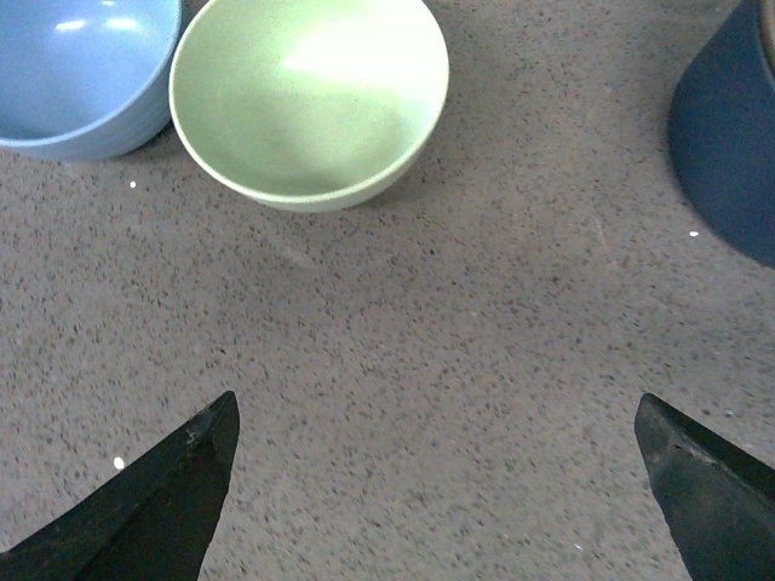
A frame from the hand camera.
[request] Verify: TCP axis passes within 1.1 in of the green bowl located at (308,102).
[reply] nope
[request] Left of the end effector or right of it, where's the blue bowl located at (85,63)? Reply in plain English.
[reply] Aligning the TCP with the blue bowl located at (85,63) requires a shift to the left.
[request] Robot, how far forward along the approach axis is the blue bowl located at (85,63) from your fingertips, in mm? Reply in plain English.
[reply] Along the tool axis, the blue bowl located at (85,63) sits beyond the tool tip by 257 mm.
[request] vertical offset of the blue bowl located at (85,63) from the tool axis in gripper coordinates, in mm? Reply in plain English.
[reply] The up/down move of the end effector in its own frame that lines it up with the blue bowl located at (85,63) is 46 mm up.
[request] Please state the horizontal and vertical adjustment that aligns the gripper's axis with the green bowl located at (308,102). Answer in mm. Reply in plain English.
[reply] To center the green bowl located at (308,102) on the tool axis, the gripper moves 57 mm left and 26 mm up.
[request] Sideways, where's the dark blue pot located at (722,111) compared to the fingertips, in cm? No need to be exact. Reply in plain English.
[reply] To be in line with the dark blue pot located at (722,111), the fingertips should slide 15 cm right.
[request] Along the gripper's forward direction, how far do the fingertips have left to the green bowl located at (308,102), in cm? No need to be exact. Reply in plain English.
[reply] To be level with the green bowl located at (308,102), the gripper must still advance 23 cm.
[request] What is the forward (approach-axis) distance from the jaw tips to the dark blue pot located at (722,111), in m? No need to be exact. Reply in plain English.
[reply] In the pointing direction, the distance still to close between the jaws and the dark blue pot located at (722,111) is 0.16 m.
